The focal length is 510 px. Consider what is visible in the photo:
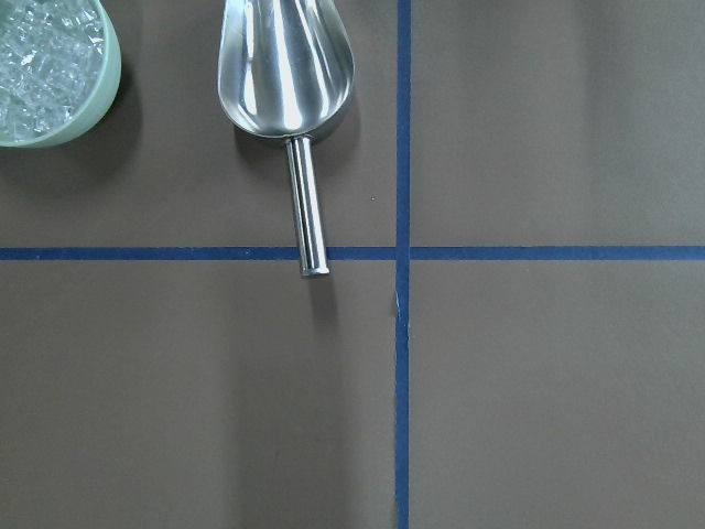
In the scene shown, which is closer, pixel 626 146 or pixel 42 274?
pixel 626 146

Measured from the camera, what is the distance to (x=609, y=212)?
368 millimetres

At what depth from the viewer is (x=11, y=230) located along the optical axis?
40.6 cm

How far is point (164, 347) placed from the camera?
15.40 inches

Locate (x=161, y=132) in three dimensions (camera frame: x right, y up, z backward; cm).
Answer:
(-15.1, 10.2, -39.9)

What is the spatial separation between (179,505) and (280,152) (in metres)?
0.279

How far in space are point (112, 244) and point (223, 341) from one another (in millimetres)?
116

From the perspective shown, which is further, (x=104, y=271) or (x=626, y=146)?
(x=104, y=271)

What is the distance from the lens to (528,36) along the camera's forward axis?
37.8 cm

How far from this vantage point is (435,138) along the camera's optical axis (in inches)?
15.00

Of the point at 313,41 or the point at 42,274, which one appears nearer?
the point at 313,41

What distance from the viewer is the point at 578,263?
0.369 m

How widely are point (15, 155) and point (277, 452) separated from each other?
12.35 inches

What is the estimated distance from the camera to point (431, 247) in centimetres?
37.8

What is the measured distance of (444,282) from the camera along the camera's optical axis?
37.6 centimetres

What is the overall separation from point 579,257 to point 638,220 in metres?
0.049

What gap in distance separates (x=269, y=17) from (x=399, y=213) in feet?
0.566

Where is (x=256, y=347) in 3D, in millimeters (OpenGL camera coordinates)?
(-74, -64, -385)

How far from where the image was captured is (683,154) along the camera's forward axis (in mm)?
366

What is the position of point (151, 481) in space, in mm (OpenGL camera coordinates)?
(-154, -166, -387)

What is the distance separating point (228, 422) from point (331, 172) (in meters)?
0.204
